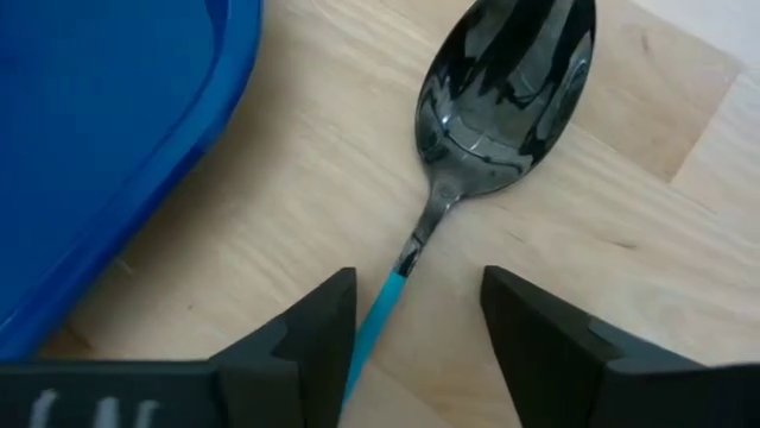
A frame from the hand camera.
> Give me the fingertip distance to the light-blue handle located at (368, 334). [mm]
Around 21 millimeters, I'd say.
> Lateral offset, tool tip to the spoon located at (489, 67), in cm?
Roughly 1.6 centimeters right for the spoon located at (489, 67).
